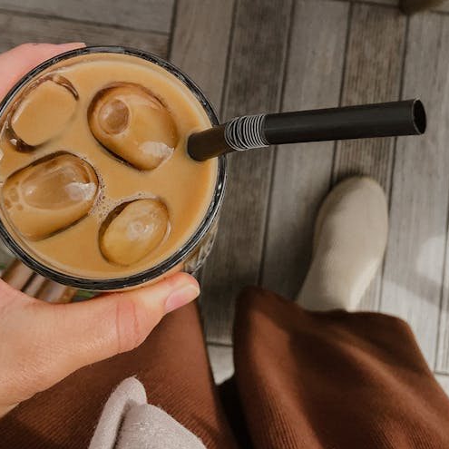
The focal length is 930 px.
(1) What's the minimum gripper opening that fits around the glass cup? No need to be exact.
Solution: About 80 millimetres.
(2) How wide does the black straw measure? No need to be exact.
Solution: Best guess: 8 millimetres.
(3) Give the 3D distance separating the black straw at (x=310, y=127) and the coffee drink at (x=101, y=168). No need to be exact.
Solution: Just about 80 millimetres.
(4) Depth-wise, which is further back, the black straw or the glass cup?
Solution: The glass cup is the farther one.
(5) Give the depth of the coffee drink relative to the camera. No need to be exact.
Solution: Roughly 308 millimetres from the viewpoint.
